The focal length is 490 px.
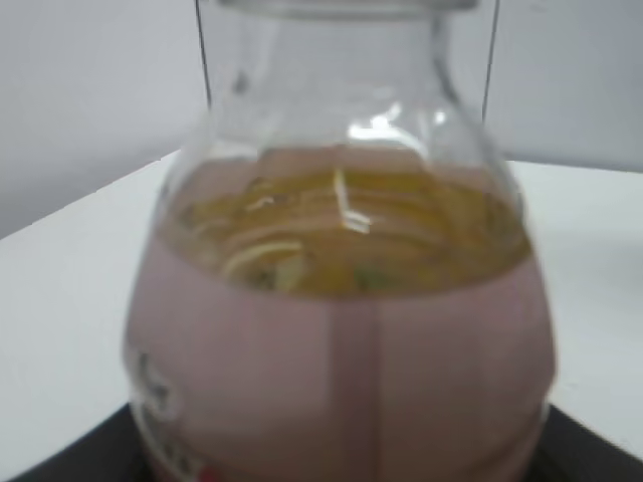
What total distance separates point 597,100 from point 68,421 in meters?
0.454

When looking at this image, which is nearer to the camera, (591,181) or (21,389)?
(21,389)

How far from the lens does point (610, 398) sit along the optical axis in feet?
0.746

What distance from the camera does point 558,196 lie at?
40.9 cm

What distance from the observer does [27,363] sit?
260 millimetres

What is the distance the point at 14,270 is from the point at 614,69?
48.3cm

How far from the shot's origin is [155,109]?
0.538 metres

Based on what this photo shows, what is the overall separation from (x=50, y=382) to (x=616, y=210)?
0.400 m

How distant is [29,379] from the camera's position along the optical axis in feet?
0.821

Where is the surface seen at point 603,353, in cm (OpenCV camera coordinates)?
(14.2, 6.4, 25.3)

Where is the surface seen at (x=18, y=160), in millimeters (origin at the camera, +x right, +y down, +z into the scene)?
(-263, -58, 428)

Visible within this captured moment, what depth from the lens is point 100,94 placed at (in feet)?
1.572

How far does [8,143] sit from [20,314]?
0.195m

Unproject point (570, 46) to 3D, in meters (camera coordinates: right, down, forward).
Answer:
(0.209, -0.154, 0.424)

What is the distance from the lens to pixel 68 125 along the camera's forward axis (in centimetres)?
45.9

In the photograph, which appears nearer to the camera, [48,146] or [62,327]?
[62,327]

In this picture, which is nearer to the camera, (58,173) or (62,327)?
(62,327)

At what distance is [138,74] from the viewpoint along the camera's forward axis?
0.508 m

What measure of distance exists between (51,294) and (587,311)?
320mm

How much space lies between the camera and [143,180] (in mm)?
464

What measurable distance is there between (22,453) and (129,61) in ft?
1.281
